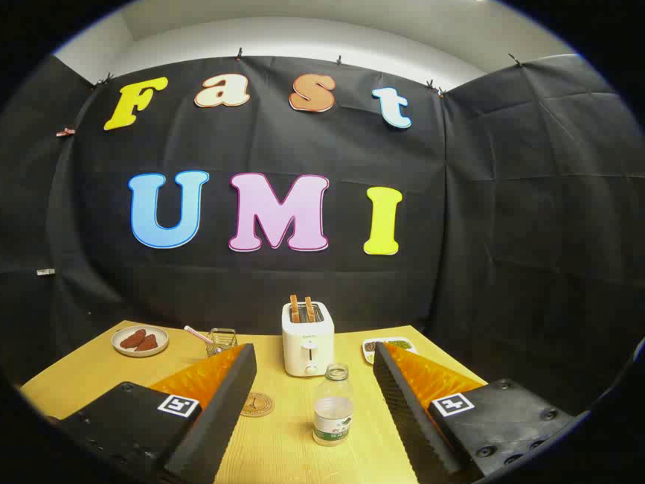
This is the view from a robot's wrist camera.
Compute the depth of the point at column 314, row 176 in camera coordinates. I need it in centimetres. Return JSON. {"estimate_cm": 84.8}
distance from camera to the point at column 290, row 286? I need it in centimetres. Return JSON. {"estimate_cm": 82.2}
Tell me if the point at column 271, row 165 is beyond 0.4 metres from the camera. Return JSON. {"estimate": true}
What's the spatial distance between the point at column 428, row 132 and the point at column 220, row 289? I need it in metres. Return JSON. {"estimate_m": 1.192}
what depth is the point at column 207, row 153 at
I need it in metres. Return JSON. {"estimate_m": 0.758}
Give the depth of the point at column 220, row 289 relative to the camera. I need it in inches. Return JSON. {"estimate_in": 30.4}
